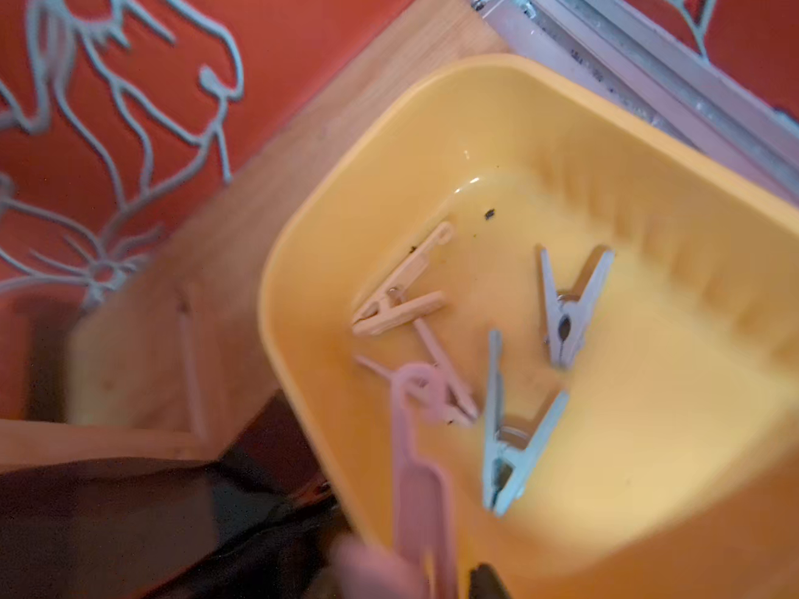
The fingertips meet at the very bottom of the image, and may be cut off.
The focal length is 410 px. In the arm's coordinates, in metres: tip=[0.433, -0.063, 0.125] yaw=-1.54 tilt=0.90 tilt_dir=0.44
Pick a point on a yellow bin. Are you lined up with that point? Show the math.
Yellow bin: at (782, 267)
Going straight down, the gripper lands at: (508, 553)
Error right in the picture ~ 0.101 m
Error up in the picture ~ 0.083 m
Picture right, in the arm's axes = (cos(yaw), sin(yaw)) = (cos(-1.54), sin(-1.54)) = (0.031, -1.000)
Picture up, in the arm's axes = (-sin(yaw), cos(yaw)) = (1.000, 0.031)
Move = error right * picture right + error up * picture up = 0.101 * (0.031, -1.000) + 0.083 * (1.000, 0.031) = (0.086, -0.098) m
New position = tip + move = (0.433, -0.063) + (0.086, -0.098) = (0.519, -0.161) m
Length of the move = sqrt(0.086**2 + (-0.098)**2) = 0.130 m
Lined up (within 0.02 m)? 0.130 >= 0.02, so no
